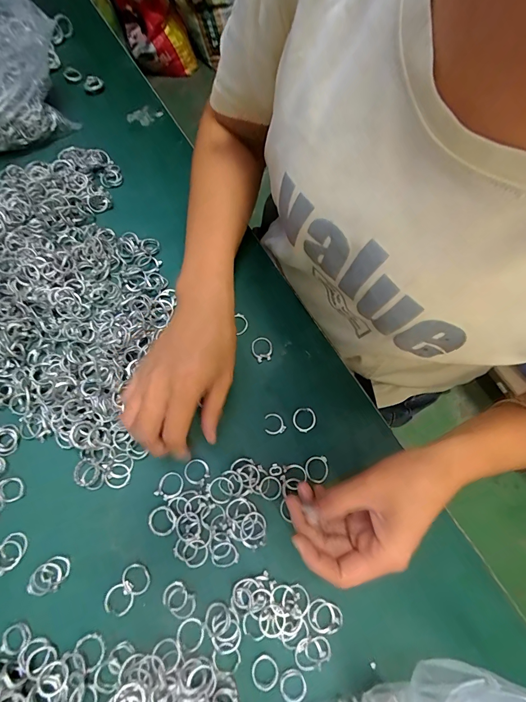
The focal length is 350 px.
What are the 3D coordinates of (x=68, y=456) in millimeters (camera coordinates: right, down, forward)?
(-174, 94, 316)

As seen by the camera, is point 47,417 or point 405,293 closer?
point 405,293

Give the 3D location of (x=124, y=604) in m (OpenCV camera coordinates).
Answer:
(-0.110, 0.201, 0.280)

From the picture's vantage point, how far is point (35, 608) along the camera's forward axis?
0.912 feet

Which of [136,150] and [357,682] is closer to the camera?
[357,682]

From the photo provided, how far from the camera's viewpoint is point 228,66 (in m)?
0.269

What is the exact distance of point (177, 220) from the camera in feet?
1.362

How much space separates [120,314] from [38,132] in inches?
10.67

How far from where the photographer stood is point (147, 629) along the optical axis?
0.276 m

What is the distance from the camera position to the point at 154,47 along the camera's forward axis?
5.130 ft

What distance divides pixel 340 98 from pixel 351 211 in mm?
59

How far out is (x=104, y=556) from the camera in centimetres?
29.4

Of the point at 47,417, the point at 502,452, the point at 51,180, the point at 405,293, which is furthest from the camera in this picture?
the point at 51,180

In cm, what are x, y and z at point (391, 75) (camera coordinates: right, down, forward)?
(6.5, -13.9, 17.9)

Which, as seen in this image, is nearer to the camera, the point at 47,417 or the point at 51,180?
the point at 47,417

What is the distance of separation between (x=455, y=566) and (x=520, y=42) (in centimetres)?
36.8

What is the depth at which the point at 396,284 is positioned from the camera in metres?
0.214

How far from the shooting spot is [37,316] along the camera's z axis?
352mm

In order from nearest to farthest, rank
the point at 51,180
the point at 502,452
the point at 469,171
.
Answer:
1. the point at 469,171
2. the point at 502,452
3. the point at 51,180

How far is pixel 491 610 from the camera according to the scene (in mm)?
299

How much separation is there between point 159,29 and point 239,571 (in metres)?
2.026

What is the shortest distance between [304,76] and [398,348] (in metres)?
0.181

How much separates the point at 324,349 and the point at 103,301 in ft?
0.775
